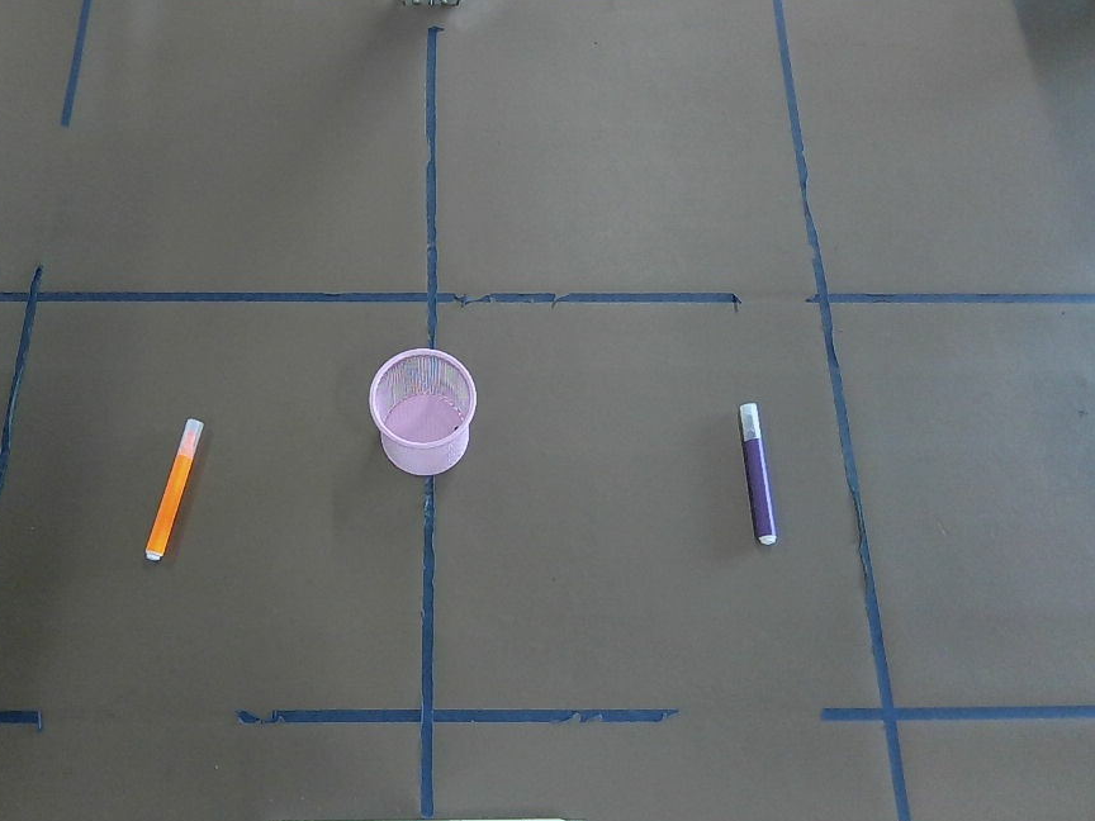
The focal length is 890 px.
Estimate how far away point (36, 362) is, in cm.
86.4
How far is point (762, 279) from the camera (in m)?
0.908
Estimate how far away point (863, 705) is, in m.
0.763
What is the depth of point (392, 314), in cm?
89.1
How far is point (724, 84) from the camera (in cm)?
99.4
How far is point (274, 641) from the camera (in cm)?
77.8
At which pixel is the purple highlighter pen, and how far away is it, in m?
(759, 487), 0.824 m
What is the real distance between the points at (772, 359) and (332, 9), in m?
0.634
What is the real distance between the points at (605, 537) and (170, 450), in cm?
41.6
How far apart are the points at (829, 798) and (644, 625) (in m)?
0.200
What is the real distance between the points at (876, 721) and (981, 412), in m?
0.320
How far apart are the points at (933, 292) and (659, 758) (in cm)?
54.2
